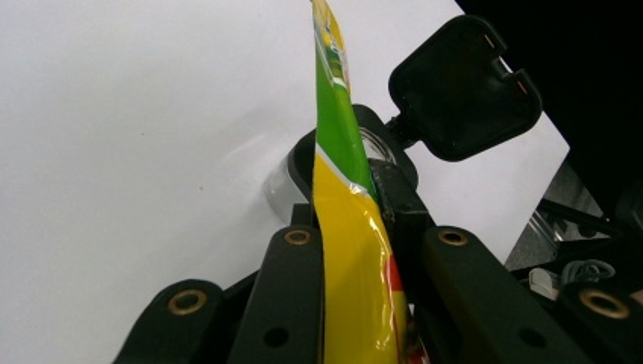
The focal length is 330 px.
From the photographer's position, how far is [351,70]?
0.330 m

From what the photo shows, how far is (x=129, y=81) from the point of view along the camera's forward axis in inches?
9.72

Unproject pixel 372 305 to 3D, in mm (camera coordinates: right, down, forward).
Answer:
(11, 27, 71)

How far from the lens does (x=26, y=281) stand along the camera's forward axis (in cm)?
19.7

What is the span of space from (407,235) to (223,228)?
0.631ft

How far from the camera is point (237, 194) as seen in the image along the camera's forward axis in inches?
10.16

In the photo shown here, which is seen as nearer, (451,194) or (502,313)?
(502,313)

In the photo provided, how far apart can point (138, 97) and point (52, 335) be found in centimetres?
16.5

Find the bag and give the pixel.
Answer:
(334, 129)

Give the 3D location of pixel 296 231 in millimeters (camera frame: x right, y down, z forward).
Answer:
(-6, 12, 81)

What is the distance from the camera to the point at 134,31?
10.12 inches

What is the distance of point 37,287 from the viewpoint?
0.651 feet

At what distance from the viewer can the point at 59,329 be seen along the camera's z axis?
0.649 feet

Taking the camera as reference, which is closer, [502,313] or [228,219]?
[502,313]

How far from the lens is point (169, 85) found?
0.258 m

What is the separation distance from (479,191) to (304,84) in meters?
0.220

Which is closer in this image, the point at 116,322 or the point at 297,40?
the point at 116,322

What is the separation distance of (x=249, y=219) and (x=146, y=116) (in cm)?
10.9
